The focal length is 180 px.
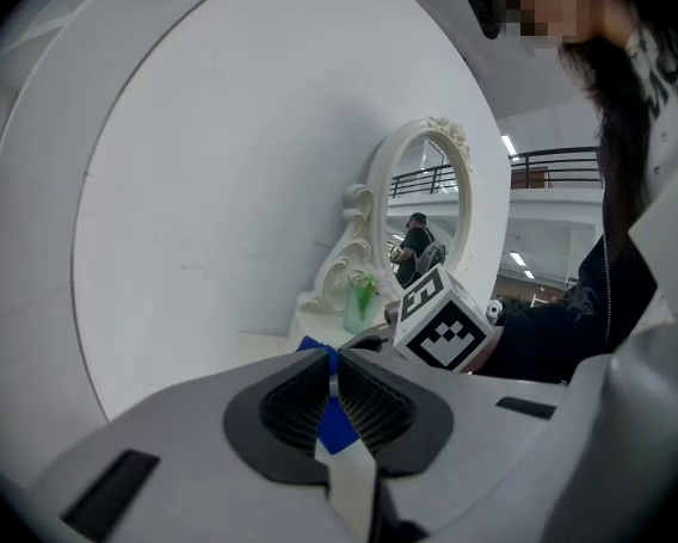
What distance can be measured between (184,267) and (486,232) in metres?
1.20

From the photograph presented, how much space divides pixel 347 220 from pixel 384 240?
0.11 meters

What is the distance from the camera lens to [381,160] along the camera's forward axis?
0.41m

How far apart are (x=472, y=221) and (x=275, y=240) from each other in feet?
2.52

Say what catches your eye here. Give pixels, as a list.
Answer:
- far-off cloth (315, 345)

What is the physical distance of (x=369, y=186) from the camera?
0.42m

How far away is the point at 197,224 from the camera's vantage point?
32.9 centimetres

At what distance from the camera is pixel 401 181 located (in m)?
0.49

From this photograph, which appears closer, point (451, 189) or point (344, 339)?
point (344, 339)

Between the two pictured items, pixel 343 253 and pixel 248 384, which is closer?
pixel 248 384

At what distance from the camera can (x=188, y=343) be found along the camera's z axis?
1.195 ft

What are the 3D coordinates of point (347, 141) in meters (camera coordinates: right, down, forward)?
(0.023, -0.348, 0.413)

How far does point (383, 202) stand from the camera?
1.395ft

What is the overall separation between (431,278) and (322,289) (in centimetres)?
28.6

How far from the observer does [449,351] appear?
0.13 meters

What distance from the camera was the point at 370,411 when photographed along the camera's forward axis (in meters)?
0.08

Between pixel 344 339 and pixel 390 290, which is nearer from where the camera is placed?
pixel 344 339

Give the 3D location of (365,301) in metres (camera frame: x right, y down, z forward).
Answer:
(0.057, 0.064, 0.378)
